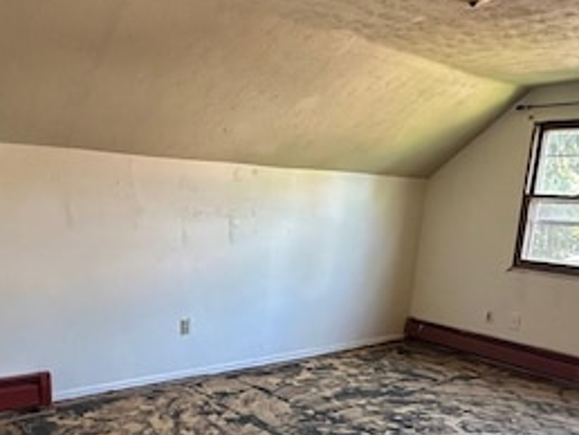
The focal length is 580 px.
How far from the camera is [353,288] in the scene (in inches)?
209

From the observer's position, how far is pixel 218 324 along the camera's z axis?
4.32 meters

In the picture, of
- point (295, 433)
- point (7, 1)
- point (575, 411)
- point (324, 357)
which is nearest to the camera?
point (7, 1)

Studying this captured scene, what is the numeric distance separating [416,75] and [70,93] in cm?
224

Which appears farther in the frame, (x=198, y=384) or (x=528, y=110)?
(x=528, y=110)

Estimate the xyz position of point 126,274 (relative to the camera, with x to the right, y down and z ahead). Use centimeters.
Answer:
(-110, 40, 377)

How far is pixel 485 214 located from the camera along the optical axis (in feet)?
17.4

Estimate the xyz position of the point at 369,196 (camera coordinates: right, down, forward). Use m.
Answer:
(0.66, -0.13, 5.34)

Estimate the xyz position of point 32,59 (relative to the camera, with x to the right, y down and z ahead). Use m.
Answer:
(-1.23, -0.72, 2.80)

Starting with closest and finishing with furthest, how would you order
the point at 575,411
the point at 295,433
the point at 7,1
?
the point at 7,1, the point at 295,433, the point at 575,411

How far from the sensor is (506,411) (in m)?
3.85

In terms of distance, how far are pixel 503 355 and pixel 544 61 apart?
2.32 meters

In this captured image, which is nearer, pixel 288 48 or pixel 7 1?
pixel 7 1

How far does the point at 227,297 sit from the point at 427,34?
7.09ft

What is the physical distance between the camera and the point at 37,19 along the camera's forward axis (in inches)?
103

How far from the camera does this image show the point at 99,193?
3.64m

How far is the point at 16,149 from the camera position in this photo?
3.27m

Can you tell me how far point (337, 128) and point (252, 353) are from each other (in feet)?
5.99

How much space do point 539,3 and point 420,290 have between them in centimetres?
322

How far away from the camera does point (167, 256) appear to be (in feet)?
13.1

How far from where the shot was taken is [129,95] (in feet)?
10.7

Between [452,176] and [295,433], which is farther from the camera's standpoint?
[452,176]

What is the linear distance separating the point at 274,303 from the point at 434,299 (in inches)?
68.6
